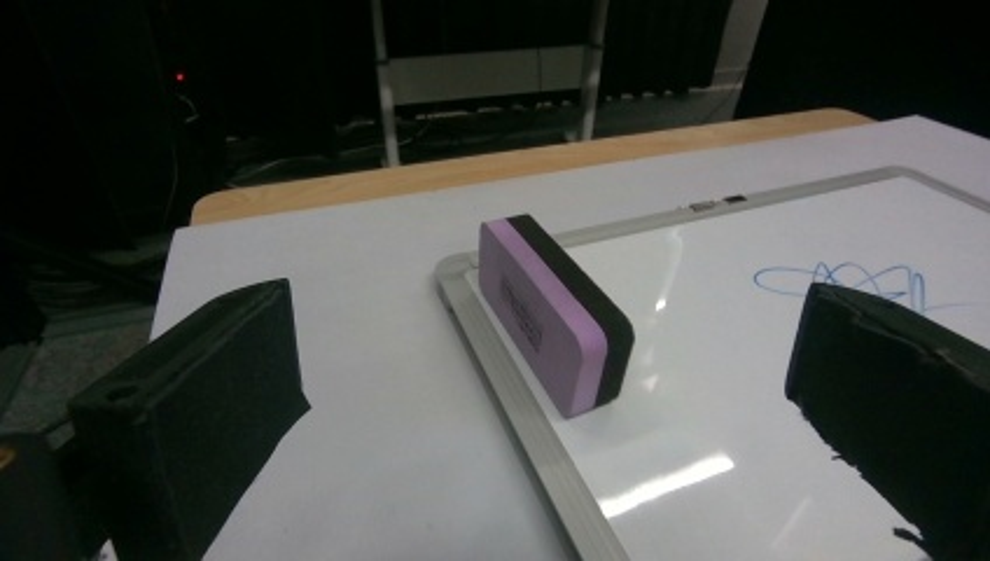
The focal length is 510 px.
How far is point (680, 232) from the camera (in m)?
0.368
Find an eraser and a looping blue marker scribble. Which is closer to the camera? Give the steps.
Eraser: at (568, 328), depth ≈ 21.5 cm
Looping blue marker scribble: at (895, 284), depth ≈ 32.6 cm
Compare the depths: 21.5 < 32.6
Closer: eraser
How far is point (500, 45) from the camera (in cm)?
174.0
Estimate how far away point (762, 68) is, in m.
1.368
